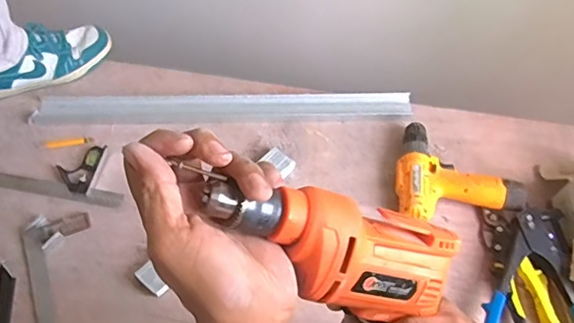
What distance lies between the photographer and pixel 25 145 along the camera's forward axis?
87.9 centimetres

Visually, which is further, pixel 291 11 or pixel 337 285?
pixel 291 11

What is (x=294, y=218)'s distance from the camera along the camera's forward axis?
328 millimetres

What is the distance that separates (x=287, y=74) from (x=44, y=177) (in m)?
0.671

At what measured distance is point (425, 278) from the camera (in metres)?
0.370

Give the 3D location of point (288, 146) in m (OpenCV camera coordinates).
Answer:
(0.002, -0.028, 0.912)

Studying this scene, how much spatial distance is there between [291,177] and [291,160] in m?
0.032

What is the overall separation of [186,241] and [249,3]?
1000mm

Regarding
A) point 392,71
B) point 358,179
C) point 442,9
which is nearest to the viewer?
point 358,179

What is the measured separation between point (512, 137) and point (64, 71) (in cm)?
84.3

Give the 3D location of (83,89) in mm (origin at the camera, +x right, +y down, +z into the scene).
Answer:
(-384, -135, 941)

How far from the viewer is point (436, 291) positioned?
380 mm

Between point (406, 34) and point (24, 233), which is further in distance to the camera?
point (406, 34)

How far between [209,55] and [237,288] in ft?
3.641

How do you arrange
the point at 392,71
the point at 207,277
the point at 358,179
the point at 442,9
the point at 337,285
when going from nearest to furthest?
the point at 207,277 < the point at 337,285 < the point at 358,179 < the point at 442,9 < the point at 392,71

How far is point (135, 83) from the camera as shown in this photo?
0.957 meters

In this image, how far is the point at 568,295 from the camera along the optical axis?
74.1 cm

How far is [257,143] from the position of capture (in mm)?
909

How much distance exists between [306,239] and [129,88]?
0.721 meters

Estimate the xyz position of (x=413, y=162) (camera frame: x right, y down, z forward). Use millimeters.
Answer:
(213, 2, 843)

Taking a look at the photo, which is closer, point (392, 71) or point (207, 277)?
point (207, 277)

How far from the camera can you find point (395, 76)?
50.36 inches

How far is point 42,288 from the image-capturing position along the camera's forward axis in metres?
0.757
